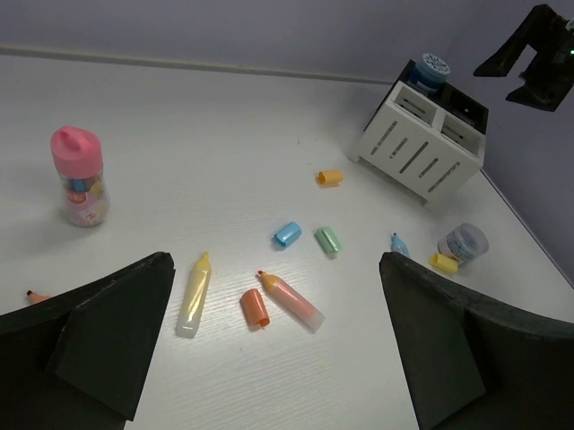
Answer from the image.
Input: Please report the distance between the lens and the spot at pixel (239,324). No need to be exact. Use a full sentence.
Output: From the lens, the spot at pixel (239,324) is about 16 in away.
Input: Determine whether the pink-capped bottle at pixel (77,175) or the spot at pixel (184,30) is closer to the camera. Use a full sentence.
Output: Of the two, the pink-capped bottle at pixel (77,175) and the spot at pixel (184,30), the one nearest the camera is the pink-capped bottle at pixel (77,175).
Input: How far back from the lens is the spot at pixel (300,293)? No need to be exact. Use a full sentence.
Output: Seen from the camera, the spot at pixel (300,293) lies at a depth of 18 in.
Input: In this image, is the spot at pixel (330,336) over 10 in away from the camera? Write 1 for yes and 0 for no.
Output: 1
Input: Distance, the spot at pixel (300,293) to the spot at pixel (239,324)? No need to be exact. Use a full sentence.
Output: A string stretched from the spot at pixel (300,293) to the spot at pixel (239,324) would measure 4 in.
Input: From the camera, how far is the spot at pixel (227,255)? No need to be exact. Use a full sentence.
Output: The picture puts the spot at pixel (227,255) at a depth of 18 in.
